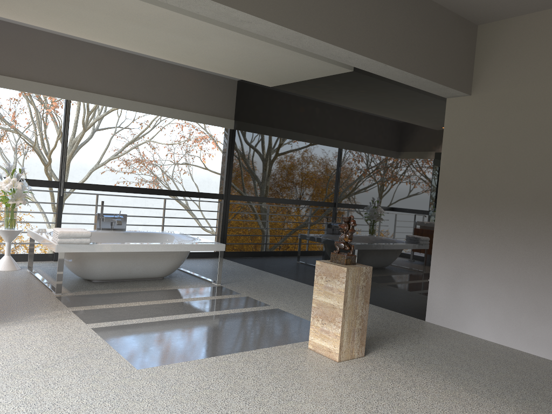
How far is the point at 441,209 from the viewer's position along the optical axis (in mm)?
4892

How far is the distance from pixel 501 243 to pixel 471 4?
7.08ft

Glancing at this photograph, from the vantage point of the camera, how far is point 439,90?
182 inches

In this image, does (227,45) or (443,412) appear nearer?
(443,412)

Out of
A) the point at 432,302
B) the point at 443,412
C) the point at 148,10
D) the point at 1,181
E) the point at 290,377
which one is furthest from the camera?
the point at 1,181

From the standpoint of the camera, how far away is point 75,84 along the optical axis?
21.2ft

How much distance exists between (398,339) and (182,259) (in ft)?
9.22

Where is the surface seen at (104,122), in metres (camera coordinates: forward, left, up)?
(8.38, 3.01, 1.40)

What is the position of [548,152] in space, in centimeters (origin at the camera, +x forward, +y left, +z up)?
(411, -234, 43)

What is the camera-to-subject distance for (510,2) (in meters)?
4.12

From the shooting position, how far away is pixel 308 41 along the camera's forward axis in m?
3.47

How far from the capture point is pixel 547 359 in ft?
13.2

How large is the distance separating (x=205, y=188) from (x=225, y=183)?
6.11ft

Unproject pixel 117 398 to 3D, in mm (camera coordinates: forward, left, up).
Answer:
(2615, 868, -1074)

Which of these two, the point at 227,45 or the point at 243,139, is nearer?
the point at 227,45

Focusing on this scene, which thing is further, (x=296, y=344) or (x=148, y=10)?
(x=148, y=10)

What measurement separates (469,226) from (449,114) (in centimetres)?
115

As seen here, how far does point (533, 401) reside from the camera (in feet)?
10.1

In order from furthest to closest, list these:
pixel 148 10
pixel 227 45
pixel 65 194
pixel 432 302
1. pixel 65 194
2. pixel 227 45
3. pixel 432 302
4. pixel 148 10

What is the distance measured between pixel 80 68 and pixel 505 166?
540 cm

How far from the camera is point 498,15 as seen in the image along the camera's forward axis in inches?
173

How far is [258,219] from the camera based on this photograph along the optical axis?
7342 mm

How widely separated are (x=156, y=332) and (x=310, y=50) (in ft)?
8.30
